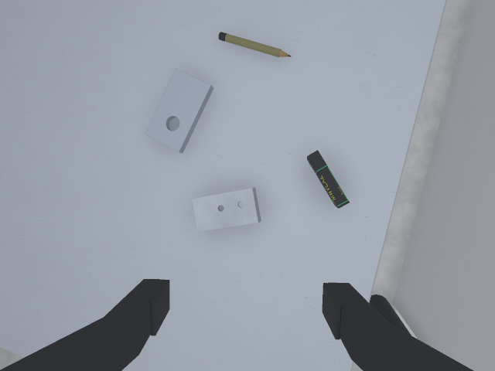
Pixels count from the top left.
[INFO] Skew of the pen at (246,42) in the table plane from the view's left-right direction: 21°
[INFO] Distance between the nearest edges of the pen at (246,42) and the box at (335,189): 5.0 inches
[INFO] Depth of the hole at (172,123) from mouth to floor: 0.4 inches
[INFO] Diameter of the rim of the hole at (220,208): 0.3 inches
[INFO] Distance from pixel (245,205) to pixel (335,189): 4.3 inches
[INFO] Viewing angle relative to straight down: 12°
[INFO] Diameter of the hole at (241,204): 0.3 inches
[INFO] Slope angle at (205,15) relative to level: 0°
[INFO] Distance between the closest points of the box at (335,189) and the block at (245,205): 3.0 inches
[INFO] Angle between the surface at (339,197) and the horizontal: 0°
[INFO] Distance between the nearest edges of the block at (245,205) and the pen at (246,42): 6.6 inches
